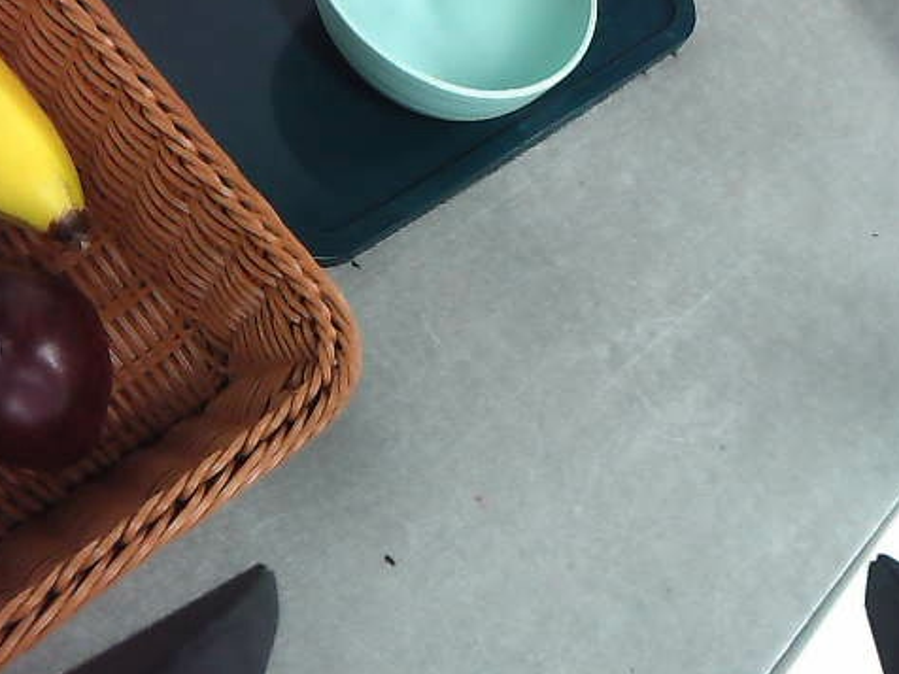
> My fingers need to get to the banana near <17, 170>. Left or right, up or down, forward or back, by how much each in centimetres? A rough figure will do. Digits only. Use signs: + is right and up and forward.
[-18, 4, 17]
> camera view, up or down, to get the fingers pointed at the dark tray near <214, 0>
up
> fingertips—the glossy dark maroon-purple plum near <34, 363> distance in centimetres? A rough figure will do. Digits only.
20
